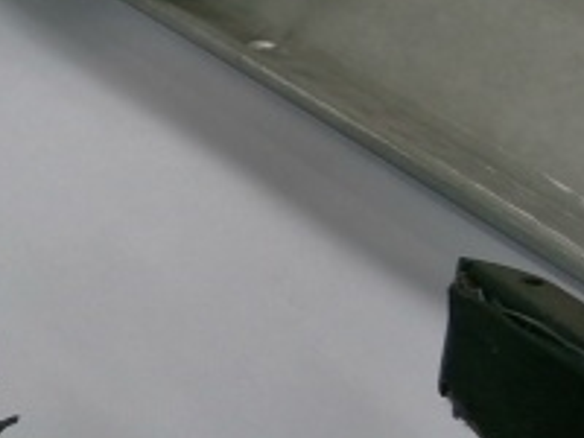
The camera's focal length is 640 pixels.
1. Estimate how far from the lens the spot at pixel (486, 156) is. (in cm) Digits only.
27.6
2. In this picture, how far from the camera is the spot at pixel (532, 381) (cm)? Digits only.
8.5
3. how far is it the spot at pixel (378, 194) to the spot at pixel (421, 340)
(in cm) Digits only.
6.1
4. How much is the distance from the spot at pixel (486, 156) to the spot at pixel (465, 83) (cm)? Digits only.
4.0
5. Can you tell me which is farther away, the spot at pixel (322, 375) or the spot at pixel (378, 194)?
spot at pixel (378, 194)
6. Judge whether the spot at pixel (421, 340) lies more than 40 cm away from the camera. Reply YES or NO.
NO
